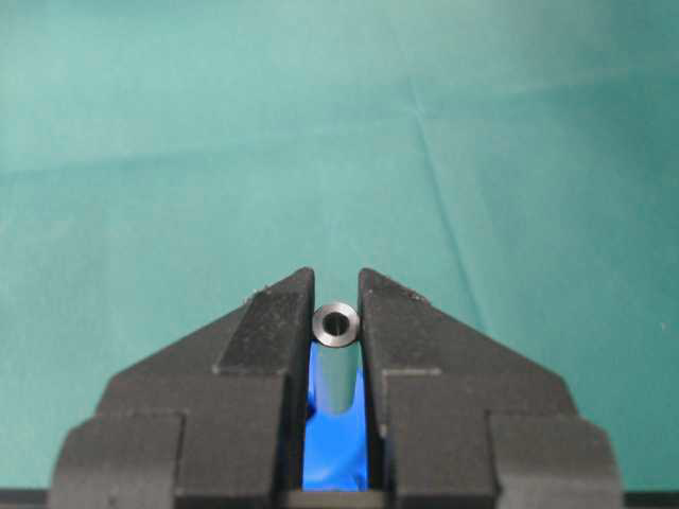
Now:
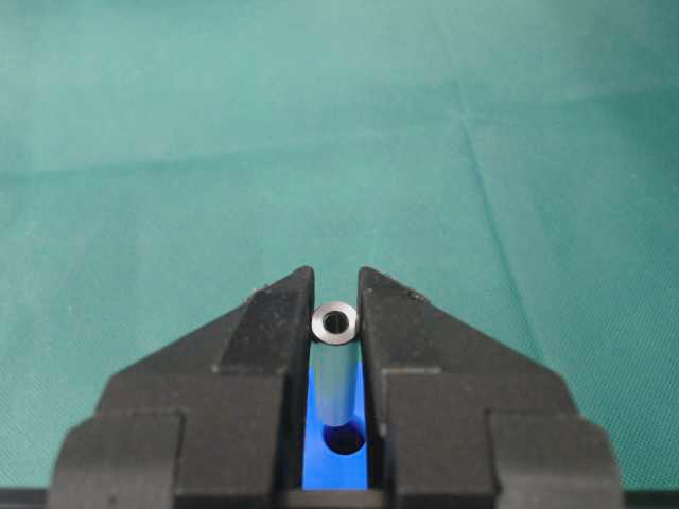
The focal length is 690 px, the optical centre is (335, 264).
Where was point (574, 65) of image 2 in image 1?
[522, 61]
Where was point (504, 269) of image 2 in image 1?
[454, 255]
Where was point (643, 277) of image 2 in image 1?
[583, 260]
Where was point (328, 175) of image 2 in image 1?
[289, 170]
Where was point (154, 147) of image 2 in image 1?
[122, 146]
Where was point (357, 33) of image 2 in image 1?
[316, 33]
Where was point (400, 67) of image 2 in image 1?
[357, 65]
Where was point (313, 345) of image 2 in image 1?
moved
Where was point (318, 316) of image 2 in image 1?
moved
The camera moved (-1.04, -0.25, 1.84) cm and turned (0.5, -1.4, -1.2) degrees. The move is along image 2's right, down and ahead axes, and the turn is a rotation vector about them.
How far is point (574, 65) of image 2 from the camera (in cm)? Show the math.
Match in image 1: (522, 61)
Lens distortion: small
Without the rotation = (522, 61) rotated by (-0.5, 1.4, 1.2) degrees = (544, 70)
Disparity in x = 544 - 574 = -30 px
Pixels from centre = 544 - 335 = 209 px
Depth = (focal length * move right - pixels from centre * move ahead) / disparity = (690 * (-1.04) - 209 * 1.84) / (-30) = (-717.6 - 384.56) / (-30) = -1102.16 / (-30) = 36.7 cm
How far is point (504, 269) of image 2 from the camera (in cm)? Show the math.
Match in image 1: (454, 255)
Lens distortion: small
Without the rotation = (454, 255) rotated by (-0.5, 1.4, 1.2) degrees = (472, 264)
Disparity in x = 472 - 504 = -32 px
Pixels from centre = 472 - 335 = 137 px
Depth = (focal length * move right - pixels from centre * move ahead) / disparity = (690 * (-1.04) - 137 * 1.84) / (-32) = (-717.6 - 252.08) / (-32) = -969.68 / (-32) = 30.3 cm
